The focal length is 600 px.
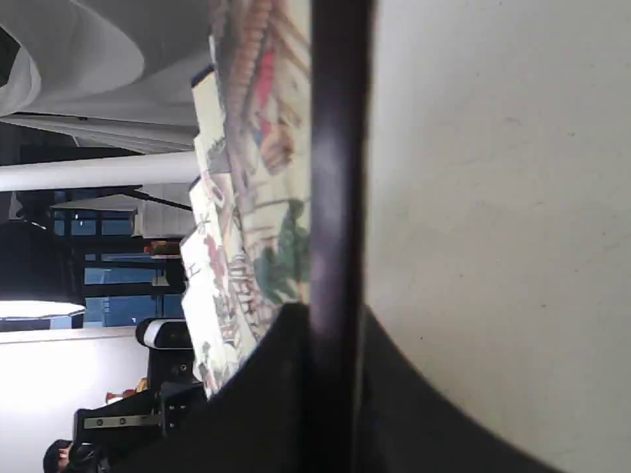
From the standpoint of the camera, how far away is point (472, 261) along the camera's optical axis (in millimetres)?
201

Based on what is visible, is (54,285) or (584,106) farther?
(54,285)

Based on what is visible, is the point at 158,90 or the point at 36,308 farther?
the point at 36,308

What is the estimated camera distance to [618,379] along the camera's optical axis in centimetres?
13.6

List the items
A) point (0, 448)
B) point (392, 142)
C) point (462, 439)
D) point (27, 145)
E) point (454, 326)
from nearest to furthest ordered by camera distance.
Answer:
1. point (462, 439)
2. point (454, 326)
3. point (392, 142)
4. point (0, 448)
5. point (27, 145)

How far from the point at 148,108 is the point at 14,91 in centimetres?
47.7

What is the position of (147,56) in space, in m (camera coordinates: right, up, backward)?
(-0.569, 0.612, -1.984)

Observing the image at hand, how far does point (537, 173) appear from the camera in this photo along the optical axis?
0.164 meters

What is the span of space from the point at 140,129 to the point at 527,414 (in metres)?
2.612

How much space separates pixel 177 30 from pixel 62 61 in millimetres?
448

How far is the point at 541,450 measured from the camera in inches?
6.61

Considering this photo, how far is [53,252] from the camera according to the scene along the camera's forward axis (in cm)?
351.9

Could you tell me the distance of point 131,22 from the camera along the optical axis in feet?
5.892

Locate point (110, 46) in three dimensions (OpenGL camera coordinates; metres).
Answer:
(-0.674, 0.623, -1.922)

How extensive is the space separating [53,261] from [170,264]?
3.095ft

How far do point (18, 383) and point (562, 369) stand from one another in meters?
3.841

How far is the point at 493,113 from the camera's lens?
0.187 meters

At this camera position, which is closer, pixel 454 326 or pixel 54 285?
pixel 454 326

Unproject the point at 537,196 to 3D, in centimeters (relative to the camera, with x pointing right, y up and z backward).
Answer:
(6.2, 1.1, -16.4)

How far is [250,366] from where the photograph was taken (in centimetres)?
8.8

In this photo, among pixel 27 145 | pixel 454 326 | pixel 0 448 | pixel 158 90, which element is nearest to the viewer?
pixel 454 326

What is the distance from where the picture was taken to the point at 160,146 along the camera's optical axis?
9.133 feet

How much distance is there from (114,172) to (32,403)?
3337mm
